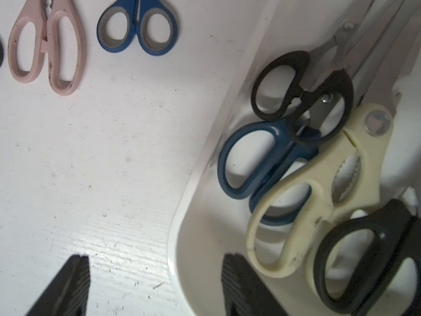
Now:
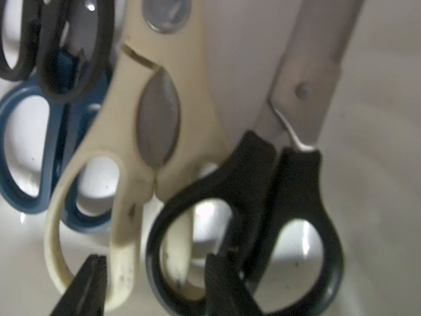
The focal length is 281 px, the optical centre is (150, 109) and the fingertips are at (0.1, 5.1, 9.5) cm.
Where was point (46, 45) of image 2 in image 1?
[299, 111]
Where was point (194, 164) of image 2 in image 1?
[359, 209]
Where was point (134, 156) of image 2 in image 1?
[329, 191]
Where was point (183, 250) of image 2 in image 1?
[333, 258]
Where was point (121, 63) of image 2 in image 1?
[342, 139]
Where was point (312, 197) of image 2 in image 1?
out of view
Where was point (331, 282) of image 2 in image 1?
out of view
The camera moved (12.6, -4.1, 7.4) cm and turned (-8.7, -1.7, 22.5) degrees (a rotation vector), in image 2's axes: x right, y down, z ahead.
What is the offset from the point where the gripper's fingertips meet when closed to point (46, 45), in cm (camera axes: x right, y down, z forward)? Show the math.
Match in image 1: (299, 111)
Lens distortion: small
Without the rotation = (299, 111) rotated by (8.7, 1.7, -22.5) degrees = (294, 7)
Shift in x = 294 - 46 = 248 px
Pixels from centre = 294 - 150 = 144 px
Depth = (focal length × move right - pixels from centre × move ahead) / shift = (281 × 12.6 - 144 × 7.4) / 248 = (3540.6 - 1065.6) / 248 = 2475 / 248 = 10.0 cm
Right of the camera ≈ -3.7 cm
Down from the camera ≈ -2.1 cm
From the fingertips = (right, down, depth) - fingertips = (-3.7, -2.1, 10.0) - (0.1, 5.1, 9.5) = (-3.8, -7.2, 0.5) cm
Would closing now pinch that exact spot? no
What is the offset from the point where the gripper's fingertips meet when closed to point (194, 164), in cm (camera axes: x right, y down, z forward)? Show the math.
Match in image 1: (359, 209)
Lens distortion: small
Without the rotation = (359, 209) rotated by (8.7, 1.7, -22.5) degrees = (382, 78)
Shift in x = 382 - 194 = 188 px
Pixels from centre = 382 - 150 = 232 px
Depth = (focal length × move right - pixels from centre × move ahead) / shift = (281 × 12.6 - 232 × 7.4) / 188 = (3540.6 - 1716.8) / 188 = 1823.8 / 188 = 9.7 cm
Right of the camera = (x - centre x) × depth / focal length = (194 - 150) × 9.7 / 281 = 1.5 cm
Down from the camera = (y - centre y) × depth / focal length = (164 - 109) × 9.7 / 281 = 1.9 cm
From the fingertips = (right, down, depth) - fingertips = (1.5, 1.9, 9.7) - (0.1, 5.1, 9.5) = (1.4, -3.2, 0.2) cm
Would closing now pinch that exact spot? no
